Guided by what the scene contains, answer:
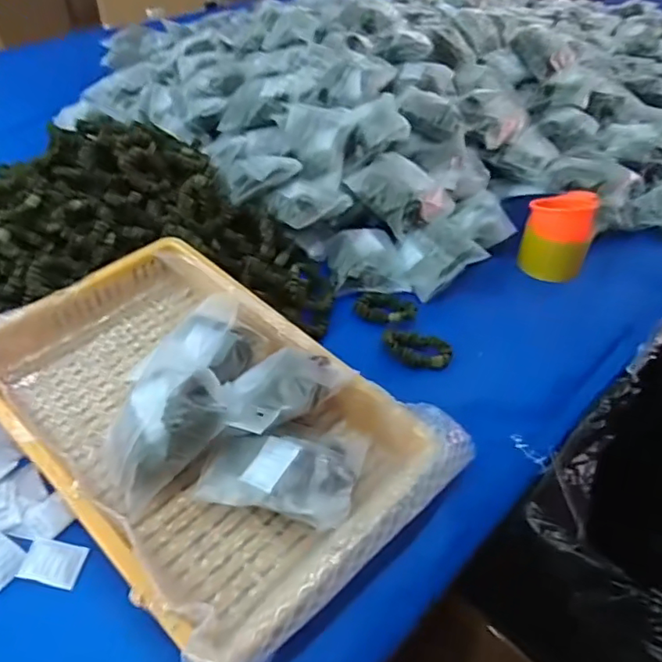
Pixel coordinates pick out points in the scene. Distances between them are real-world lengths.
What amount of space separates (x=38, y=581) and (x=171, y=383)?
0.606 ft

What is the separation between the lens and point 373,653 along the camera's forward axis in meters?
0.405

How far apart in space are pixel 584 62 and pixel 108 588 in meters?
1.183

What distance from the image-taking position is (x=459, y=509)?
49.1cm

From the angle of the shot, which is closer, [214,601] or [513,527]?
[214,601]

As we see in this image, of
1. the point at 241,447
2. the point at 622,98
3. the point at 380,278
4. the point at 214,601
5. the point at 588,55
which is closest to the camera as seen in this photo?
the point at 214,601

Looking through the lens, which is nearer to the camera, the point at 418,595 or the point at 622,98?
the point at 418,595

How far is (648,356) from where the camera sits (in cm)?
61.7

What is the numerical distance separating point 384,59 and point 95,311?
0.638m

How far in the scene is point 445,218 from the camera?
76.3 cm

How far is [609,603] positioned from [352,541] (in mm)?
218

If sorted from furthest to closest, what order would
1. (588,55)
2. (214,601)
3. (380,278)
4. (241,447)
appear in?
(588,55)
(380,278)
(241,447)
(214,601)

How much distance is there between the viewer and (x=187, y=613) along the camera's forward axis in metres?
0.374

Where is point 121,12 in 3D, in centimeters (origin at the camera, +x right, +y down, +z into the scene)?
(-79.0, -119.7, 211.6)

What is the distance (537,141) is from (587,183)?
0.127 m

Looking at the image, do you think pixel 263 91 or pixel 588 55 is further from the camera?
pixel 588 55

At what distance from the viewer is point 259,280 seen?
26.30 inches

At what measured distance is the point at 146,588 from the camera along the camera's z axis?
0.382m

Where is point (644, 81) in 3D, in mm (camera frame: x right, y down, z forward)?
(587, -467, 1084)

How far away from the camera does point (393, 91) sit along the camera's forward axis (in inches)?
34.97

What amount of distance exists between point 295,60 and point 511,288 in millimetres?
541

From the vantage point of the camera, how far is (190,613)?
37.5 centimetres

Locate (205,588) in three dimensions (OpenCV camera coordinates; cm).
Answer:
(-9.8, 19.9, 42.9)
